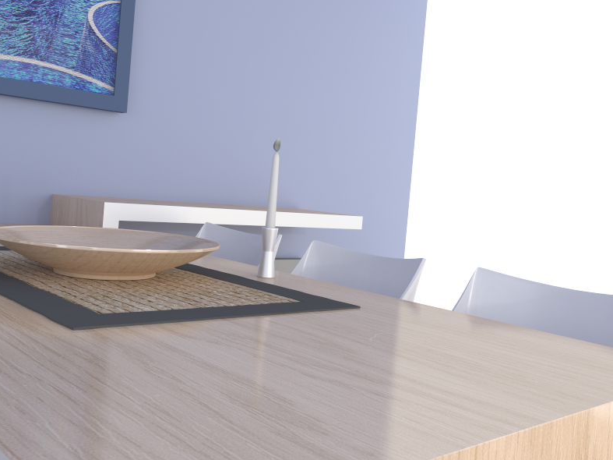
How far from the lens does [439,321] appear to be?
1301 millimetres

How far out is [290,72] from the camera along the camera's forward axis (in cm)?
346

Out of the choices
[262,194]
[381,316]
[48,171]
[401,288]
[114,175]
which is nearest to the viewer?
[381,316]

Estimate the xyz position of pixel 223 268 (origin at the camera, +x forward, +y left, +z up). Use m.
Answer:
(1.82, 0.22, -0.10)

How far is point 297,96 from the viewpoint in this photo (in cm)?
351

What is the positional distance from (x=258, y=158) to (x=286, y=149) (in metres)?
0.18

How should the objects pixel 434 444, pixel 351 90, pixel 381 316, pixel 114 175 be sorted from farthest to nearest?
pixel 351 90
pixel 114 175
pixel 381 316
pixel 434 444

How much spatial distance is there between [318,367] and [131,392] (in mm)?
258

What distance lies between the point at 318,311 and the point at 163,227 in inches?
74.7

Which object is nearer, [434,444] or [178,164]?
[434,444]

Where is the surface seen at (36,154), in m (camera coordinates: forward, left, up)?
(2.66, 1.04, 0.29)

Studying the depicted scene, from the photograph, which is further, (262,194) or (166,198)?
(262,194)

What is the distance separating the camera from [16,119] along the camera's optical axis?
2603 mm

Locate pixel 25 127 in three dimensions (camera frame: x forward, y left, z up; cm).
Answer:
(263, 107, 39)

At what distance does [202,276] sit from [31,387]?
3.01 feet

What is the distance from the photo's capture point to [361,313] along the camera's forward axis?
132 centimetres

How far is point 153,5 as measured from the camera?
9.60 ft

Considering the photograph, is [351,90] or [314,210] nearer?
[314,210]

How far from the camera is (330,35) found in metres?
3.62

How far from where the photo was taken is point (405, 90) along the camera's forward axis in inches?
160

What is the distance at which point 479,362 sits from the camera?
0.99 m

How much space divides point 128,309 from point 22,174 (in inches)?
67.9

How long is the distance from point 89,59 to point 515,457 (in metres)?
2.43
